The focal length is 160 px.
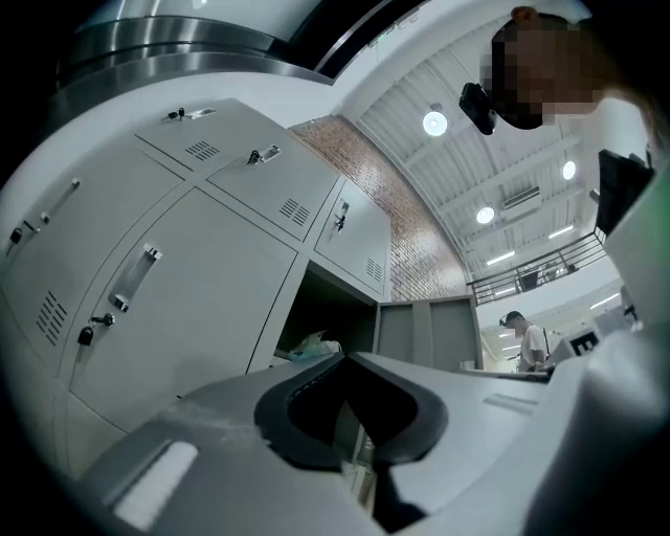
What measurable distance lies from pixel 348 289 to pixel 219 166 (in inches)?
17.65

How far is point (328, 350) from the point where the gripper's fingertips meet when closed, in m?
0.30

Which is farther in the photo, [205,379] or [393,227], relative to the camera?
[393,227]

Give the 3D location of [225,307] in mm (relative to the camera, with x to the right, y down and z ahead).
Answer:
(-179, 60, 219)

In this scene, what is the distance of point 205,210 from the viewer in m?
0.24

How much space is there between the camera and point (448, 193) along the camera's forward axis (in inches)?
132.86

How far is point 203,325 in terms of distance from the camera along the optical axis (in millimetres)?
189

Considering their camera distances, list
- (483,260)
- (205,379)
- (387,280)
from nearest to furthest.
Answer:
(205,379), (387,280), (483,260)

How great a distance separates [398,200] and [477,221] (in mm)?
3415

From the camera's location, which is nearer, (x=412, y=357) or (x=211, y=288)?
(x=211, y=288)

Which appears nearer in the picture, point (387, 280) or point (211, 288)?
point (211, 288)

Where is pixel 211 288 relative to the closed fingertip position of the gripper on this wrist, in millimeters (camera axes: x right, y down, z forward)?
(-209, -24, 104)

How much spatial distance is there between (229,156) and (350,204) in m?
0.41

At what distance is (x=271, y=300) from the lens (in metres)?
0.27

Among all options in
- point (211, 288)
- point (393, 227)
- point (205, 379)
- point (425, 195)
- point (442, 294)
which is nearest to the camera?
point (205, 379)

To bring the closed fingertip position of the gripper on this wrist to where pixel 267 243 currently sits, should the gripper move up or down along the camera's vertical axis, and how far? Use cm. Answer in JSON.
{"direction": "up", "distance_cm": 10.8}

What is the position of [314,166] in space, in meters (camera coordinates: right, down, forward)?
(-0.082, -0.370, 0.504)

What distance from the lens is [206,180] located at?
25.3cm

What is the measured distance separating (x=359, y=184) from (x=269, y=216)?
60.97 inches

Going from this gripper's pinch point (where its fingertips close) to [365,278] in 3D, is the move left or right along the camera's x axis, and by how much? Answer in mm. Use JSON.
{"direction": "right", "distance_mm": 76}

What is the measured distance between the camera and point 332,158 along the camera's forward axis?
1.46 metres

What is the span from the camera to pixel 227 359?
193 millimetres

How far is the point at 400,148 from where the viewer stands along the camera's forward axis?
116.60 inches

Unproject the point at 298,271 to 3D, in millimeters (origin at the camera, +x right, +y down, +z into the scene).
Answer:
(-82, 3, 331)

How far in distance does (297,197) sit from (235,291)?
0.29 m

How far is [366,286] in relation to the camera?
0.46 metres

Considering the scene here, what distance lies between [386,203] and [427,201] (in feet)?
8.47
